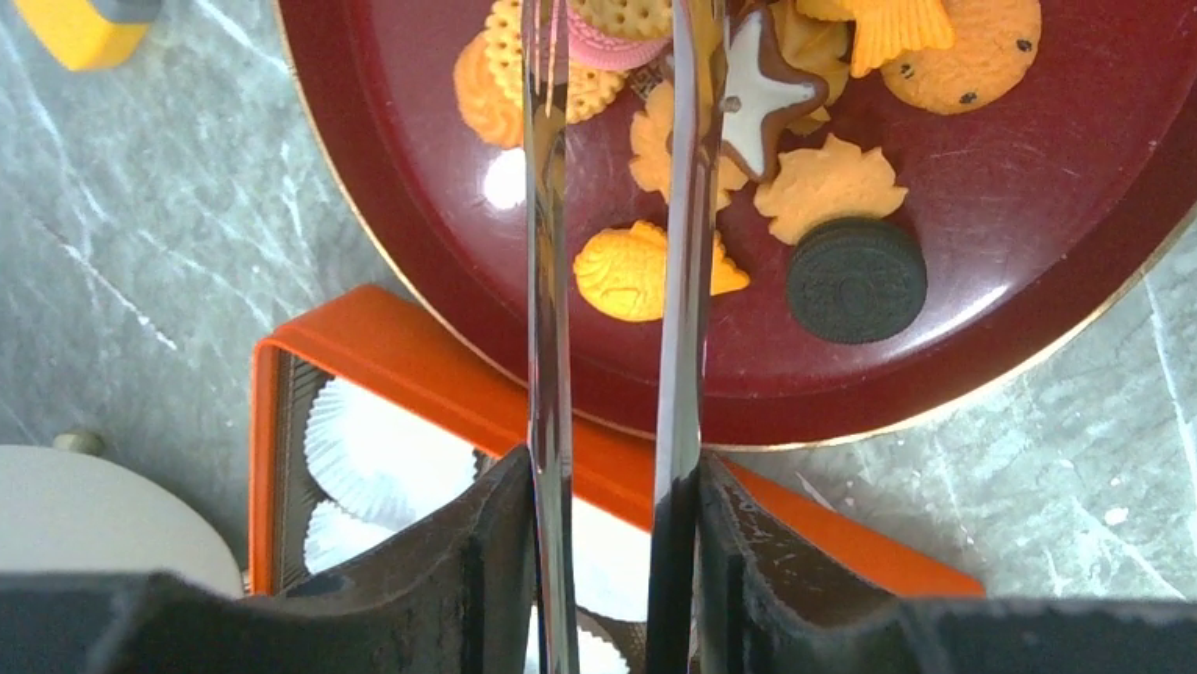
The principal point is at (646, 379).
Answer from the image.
(1) Find the dark round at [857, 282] in the camera frame (x right, y down, z forward) and report its coordinates in cm.
Solution: (6.8, -3.2, 21.8)
